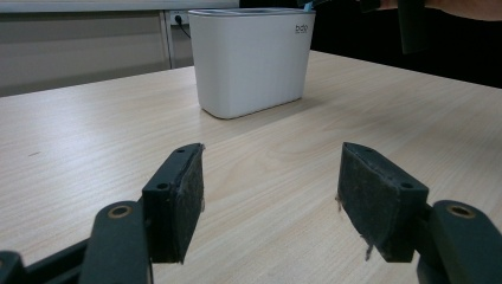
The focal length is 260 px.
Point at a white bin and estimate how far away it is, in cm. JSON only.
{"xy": [250, 42], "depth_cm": 26.4}
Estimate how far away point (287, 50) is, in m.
0.299
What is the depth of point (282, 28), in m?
0.280
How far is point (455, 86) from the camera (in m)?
0.419
